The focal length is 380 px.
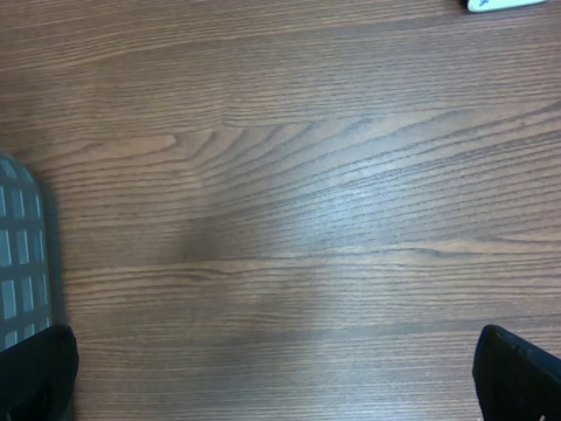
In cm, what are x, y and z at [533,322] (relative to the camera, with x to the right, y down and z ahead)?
(22.8, 10.1, 34.5)

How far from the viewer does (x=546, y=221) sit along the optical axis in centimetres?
34.9

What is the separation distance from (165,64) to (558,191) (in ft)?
1.269

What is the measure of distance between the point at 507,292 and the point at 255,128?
10.88 inches

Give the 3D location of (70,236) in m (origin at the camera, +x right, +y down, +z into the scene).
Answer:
(-0.204, 0.026, 0.361)

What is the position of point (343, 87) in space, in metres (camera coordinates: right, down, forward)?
(0.059, -0.117, 0.361)

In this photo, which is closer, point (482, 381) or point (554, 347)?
point (482, 381)

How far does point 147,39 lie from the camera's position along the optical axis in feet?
1.212

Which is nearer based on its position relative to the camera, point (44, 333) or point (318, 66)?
point (44, 333)

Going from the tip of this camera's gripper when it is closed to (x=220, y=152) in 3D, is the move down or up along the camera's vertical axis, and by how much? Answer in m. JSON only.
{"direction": "up", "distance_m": 0.089}

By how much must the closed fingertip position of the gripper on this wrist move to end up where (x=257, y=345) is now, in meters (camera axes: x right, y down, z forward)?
(-0.018, 0.091, 0.255)

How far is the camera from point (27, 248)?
29.1cm

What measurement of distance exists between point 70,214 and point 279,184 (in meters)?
0.205

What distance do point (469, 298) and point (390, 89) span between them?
0.675ft

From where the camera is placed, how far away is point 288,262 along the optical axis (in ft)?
1.160

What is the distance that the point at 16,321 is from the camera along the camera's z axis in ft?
0.877

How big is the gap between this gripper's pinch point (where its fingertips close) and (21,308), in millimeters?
265

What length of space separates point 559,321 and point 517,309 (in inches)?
1.49

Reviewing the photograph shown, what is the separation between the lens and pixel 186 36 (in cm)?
36.8

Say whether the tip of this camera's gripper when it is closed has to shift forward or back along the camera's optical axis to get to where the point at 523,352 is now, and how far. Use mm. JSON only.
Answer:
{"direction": "back", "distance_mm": 20}

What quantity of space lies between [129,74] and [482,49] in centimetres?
33.9

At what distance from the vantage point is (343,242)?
0.353 metres

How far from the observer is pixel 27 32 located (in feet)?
1.226

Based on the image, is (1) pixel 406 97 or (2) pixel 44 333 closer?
(2) pixel 44 333

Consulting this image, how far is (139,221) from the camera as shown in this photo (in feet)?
1.180
